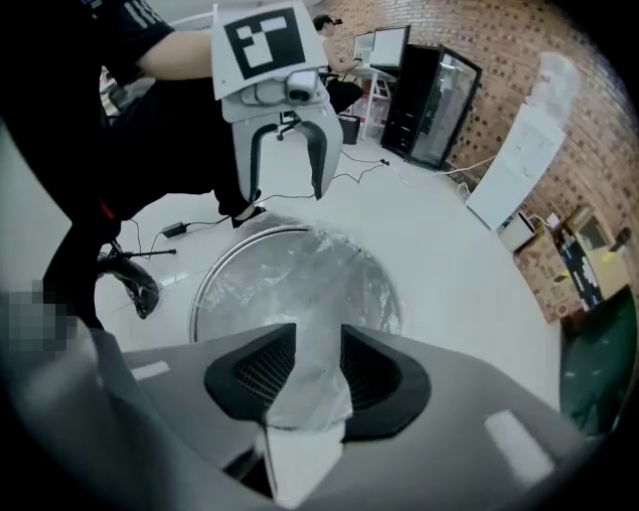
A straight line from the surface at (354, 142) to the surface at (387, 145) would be thirteen inches long.
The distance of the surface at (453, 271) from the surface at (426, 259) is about six inches.
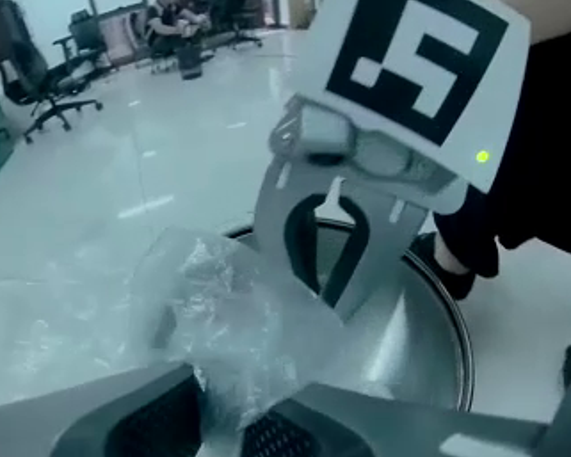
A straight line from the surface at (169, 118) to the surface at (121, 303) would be forty-seven inches long.
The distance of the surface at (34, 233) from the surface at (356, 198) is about forty-one inches.
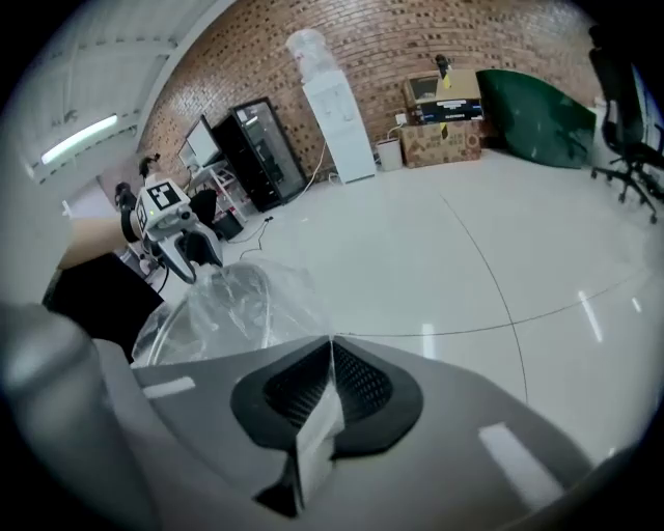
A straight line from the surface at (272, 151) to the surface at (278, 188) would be fourteen inches long.
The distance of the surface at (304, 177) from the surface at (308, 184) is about three inches.
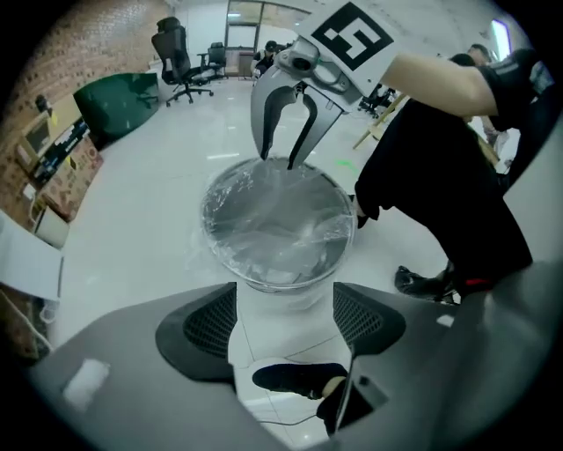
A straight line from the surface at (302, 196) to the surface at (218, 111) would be fifty-eight inches long.
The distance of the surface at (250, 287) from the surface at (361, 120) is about one hundred twelve inches.
